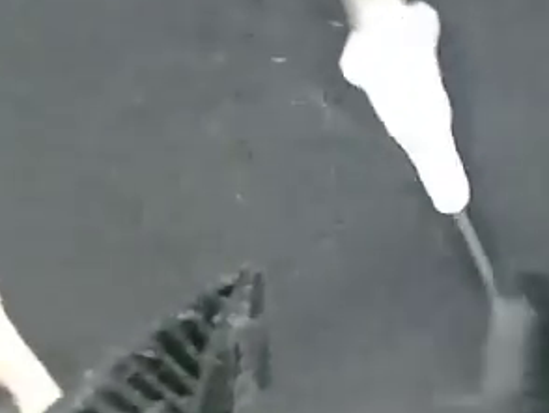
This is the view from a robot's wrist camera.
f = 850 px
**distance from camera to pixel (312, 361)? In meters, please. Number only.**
0.208

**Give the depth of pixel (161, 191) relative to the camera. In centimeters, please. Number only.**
18.8

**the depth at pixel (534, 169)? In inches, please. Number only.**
6.8

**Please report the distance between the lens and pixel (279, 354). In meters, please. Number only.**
0.208

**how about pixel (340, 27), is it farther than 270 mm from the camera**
Nope

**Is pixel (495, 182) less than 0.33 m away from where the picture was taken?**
Yep

